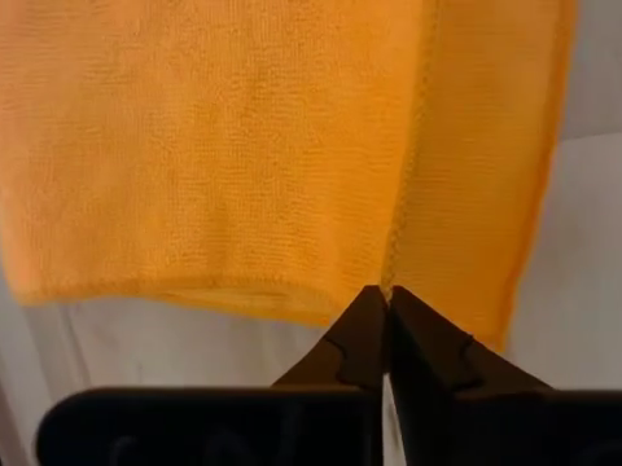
Which one is less deep in the scene, the spot at pixel (253, 373) or the spot at pixel (599, 308)? Use a full sentence.
Comparing how far the spot at pixel (253, 373) and the spot at pixel (599, 308) are from the camera, the nearer is the spot at pixel (599, 308).
How long would a straight line from the spot at pixel (121, 95) to the spot at pixel (66, 26) be? Use a full sentence.
The actual distance between the spot at pixel (121, 95) and the spot at pixel (66, 26) is close to 3.0 cm.
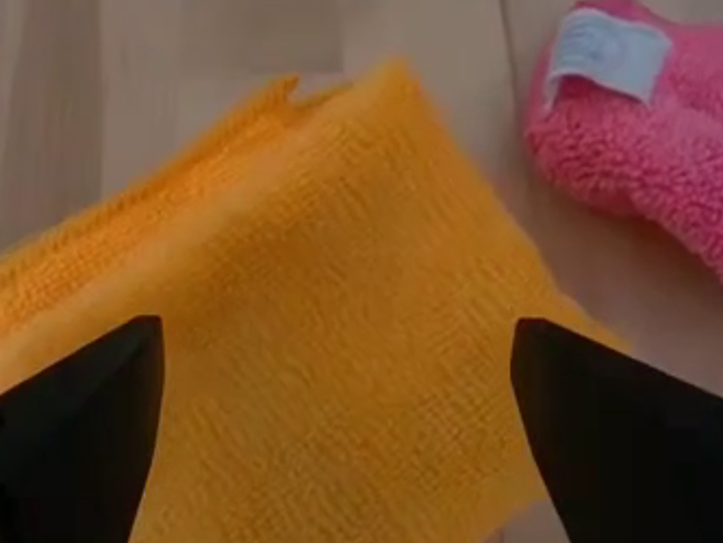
Which one is less deep in the scene, the spot at pixel (313, 335) or the spot at pixel (163, 174)? Use a full sentence.
Comparing how far the spot at pixel (313, 335) and the spot at pixel (163, 174) are from the camera, the nearer is the spot at pixel (313, 335).
How long would a straight line from the spot at pixel (307, 255) to the spot at pixel (268, 320) be? Use a full sentence.
The actual distance between the spot at pixel (307, 255) and the spot at pixel (268, 320) is close to 1.3 cm.
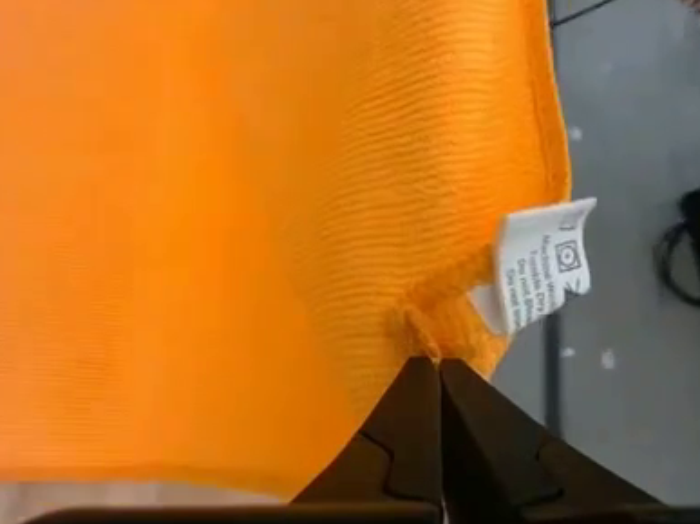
Which one is less deep in the scene, the spot at pixel (653, 8) or the spot at pixel (682, 418)? Use a full sentence.
Comparing how far the spot at pixel (653, 8) and the spot at pixel (682, 418) are from the camera, the nearer is the spot at pixel (682, 418).
How long would a straight line from the spot at pixel (31, 501) to the spot at pixel (62, 192) be? Use a full sentence.
The actual distance between the spot at pixel (31, 501) and the spot at pixel (62, 192) is close to 11.7 cm.
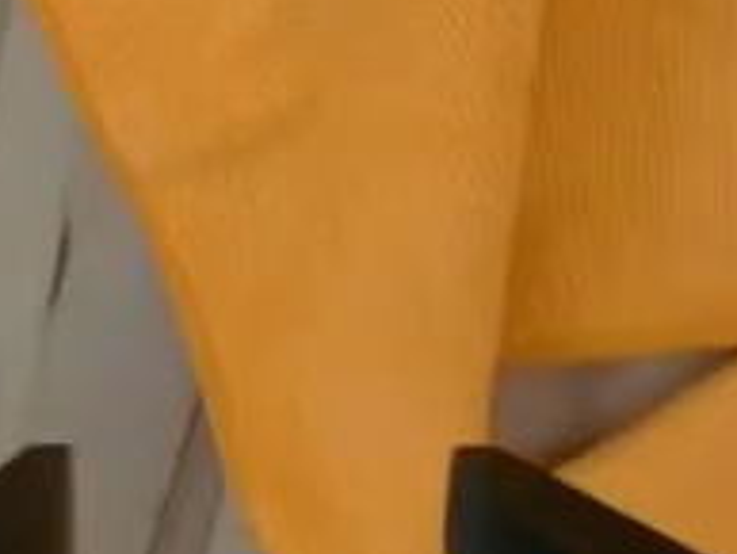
How long would a straight line from the spot at pixel (253, 529) to the spot at pixel (74, 55) be? Use a full sentence.
The actual distance between the spot at pixel (253, 529) and the spot at pixel (74, 55) is close to 10.3 cm.
